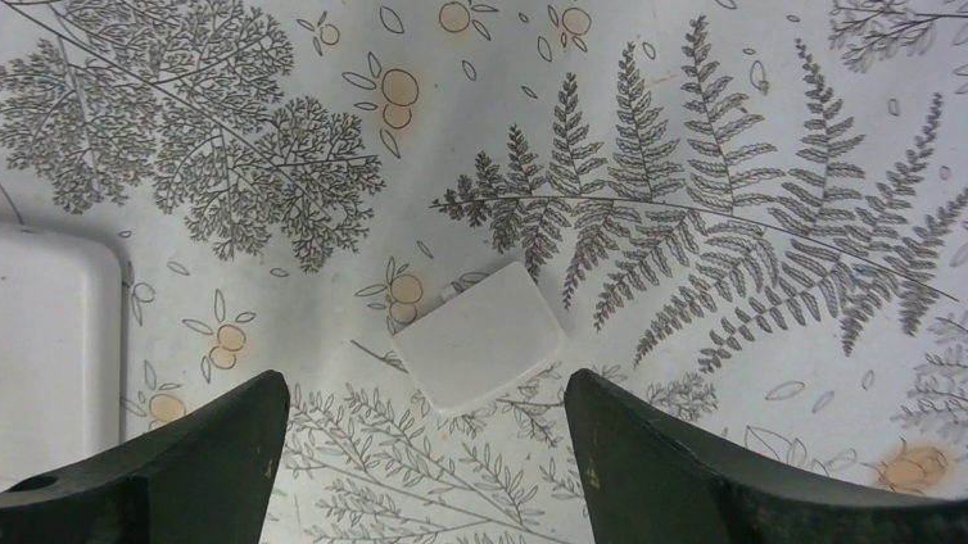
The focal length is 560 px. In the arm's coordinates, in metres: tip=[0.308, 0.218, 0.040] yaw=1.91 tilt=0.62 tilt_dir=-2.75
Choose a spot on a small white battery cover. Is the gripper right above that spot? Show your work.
Small white battery cover: at (21, 282)
Going straight down, the gripper lands at: (430, 350)
Offset right in the picture ≈ -0.119 m
Offset up in the picture ≈ 0.025 m
Picture right, in the arm's axes = (cos(yaw), sin(yaw)) = (cos(1.91), sin(1.91)) = (-0.333, 0.943)
Picture up, in the arm's axes = (-sin(yaw), cos(yaw)) = (-0.943, -0.333)
Move = offset right · picture right + offset up · picture up = -0.119 · (-0.333, 0.943) + 0.025 · (-0.943, -0.333) = (0.016, -0.121) m
Target = tip + move = (0.308, 0.218) + (0.016, -0.121) = (0.324, 0.097) m
Distance to move = √(0.016² + (-0.121)²) = 0.122 m
Lined up (within 0.02 m)? 0.122 ≥ 0.02, so no
